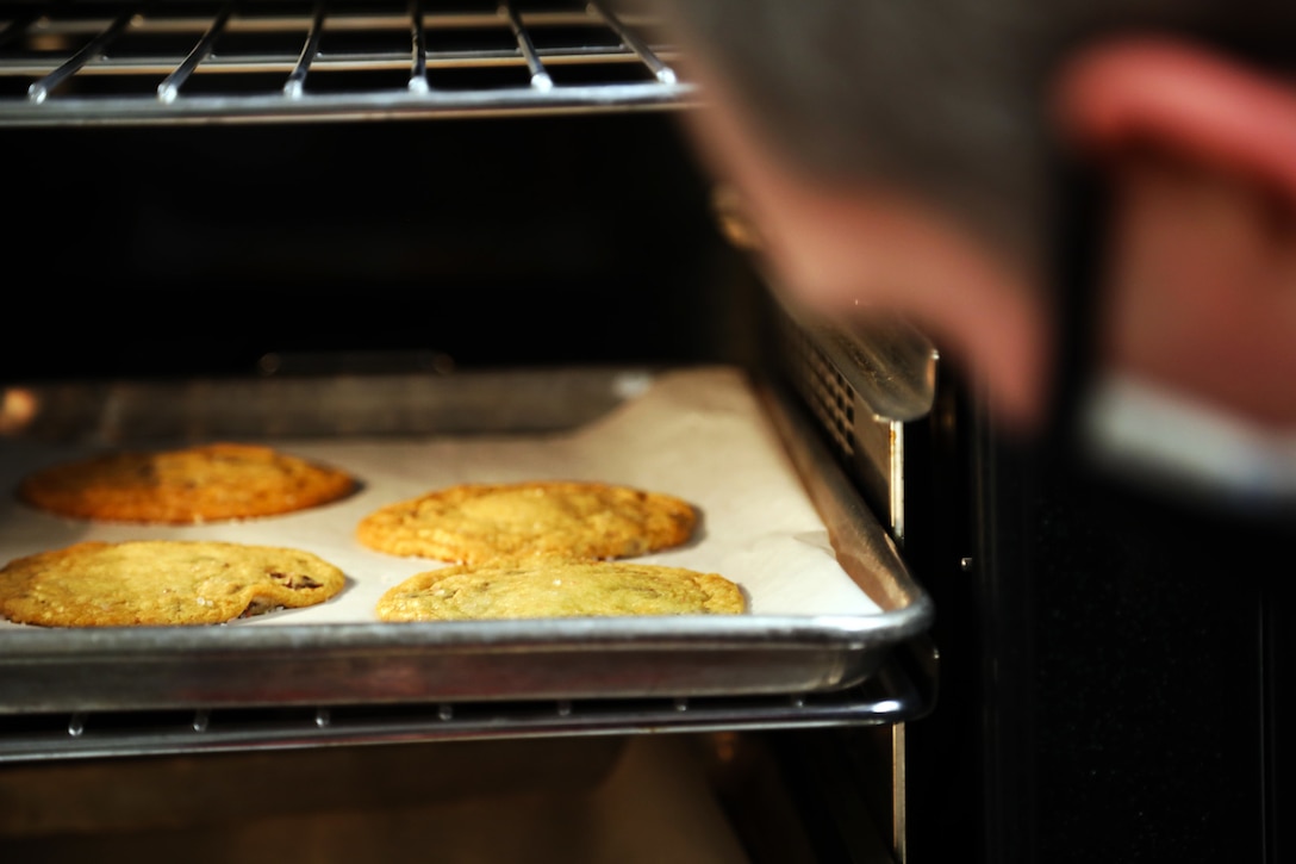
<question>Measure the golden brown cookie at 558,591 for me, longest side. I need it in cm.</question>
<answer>Probably 9.8 cm.</answer>
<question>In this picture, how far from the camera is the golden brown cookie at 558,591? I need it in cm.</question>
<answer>I'd estimate 55.8 cm.</answer>
